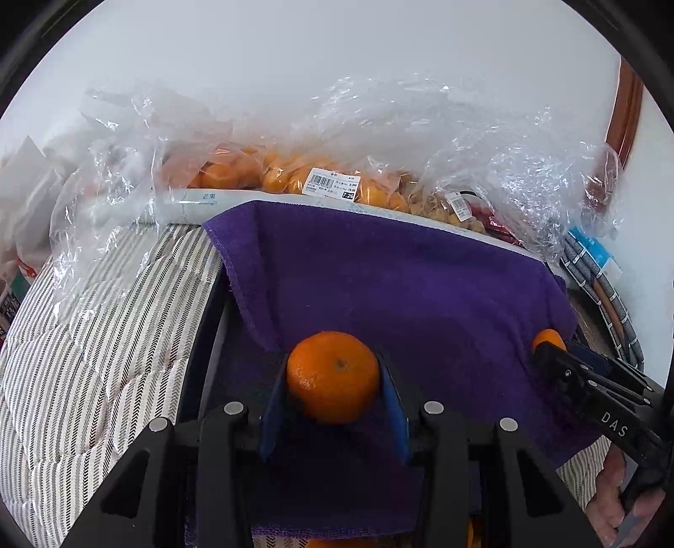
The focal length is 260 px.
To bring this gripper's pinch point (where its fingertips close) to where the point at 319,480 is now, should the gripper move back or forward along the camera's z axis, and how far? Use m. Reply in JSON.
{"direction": "back", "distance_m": 0.029}

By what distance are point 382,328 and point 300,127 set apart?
0.835ft

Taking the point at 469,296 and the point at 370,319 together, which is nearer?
the point at 370,319

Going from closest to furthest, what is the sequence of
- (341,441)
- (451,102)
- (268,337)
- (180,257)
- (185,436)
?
(185,436) → (341,441) → (268,337) → (180,257) → (451,102)

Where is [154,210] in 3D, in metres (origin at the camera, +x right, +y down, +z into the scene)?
(-0.157, -0.073, 0.181)

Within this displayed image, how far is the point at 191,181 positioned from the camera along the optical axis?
0.657 feet

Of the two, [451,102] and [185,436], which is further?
[451,102]

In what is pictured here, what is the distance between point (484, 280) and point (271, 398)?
229 mm

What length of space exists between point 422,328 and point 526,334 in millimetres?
112

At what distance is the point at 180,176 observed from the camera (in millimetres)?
191

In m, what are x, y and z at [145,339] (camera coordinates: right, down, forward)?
(-0.122, 0.031, 0.135)

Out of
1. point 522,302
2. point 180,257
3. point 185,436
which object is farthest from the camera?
point 522,302

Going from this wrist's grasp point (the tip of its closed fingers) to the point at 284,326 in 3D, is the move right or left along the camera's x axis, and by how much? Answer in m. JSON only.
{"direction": "left", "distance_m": 0.030}

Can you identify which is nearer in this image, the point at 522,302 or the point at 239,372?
the point at 239,372

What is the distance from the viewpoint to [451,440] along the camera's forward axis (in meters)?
0.061

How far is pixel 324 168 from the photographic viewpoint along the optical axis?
10.69 inches

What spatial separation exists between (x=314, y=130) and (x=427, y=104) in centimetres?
15.4

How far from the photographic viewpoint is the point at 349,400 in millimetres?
96

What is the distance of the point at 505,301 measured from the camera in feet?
0.695

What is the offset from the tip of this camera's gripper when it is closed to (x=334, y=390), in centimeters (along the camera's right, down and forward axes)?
(0.1, 0.3, -3.5)

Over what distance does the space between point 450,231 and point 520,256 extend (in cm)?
10.1

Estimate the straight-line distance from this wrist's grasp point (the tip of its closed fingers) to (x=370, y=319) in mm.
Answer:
54

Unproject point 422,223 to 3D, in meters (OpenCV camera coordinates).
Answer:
(0.083, -0.063, 0.223)

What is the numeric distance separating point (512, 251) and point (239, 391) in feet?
0.942

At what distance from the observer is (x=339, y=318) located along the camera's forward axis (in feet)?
0.561

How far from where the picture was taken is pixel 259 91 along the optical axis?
9.69 inches

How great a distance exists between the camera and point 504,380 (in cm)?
15.7
